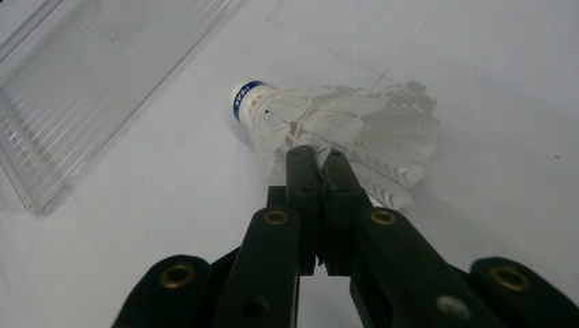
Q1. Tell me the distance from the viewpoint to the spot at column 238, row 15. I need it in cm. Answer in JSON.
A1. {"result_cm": 21.1}

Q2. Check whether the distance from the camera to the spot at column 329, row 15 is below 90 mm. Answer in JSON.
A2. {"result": false}

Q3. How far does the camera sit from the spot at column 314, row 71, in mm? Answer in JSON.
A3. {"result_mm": 176}

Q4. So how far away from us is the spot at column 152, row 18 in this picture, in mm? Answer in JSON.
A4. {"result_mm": 233}

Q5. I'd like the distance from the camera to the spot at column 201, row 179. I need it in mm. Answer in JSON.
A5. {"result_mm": 172}

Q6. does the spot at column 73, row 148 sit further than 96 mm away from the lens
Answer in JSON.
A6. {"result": true}

